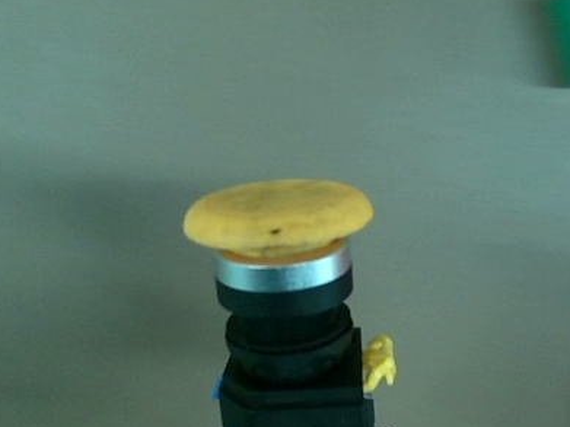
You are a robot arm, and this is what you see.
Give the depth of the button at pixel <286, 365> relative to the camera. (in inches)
4.8 inches
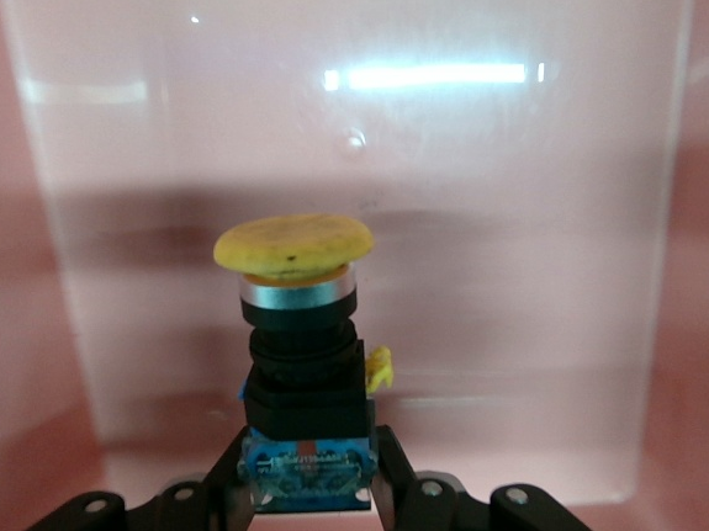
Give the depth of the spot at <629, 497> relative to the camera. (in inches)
7.6 inches
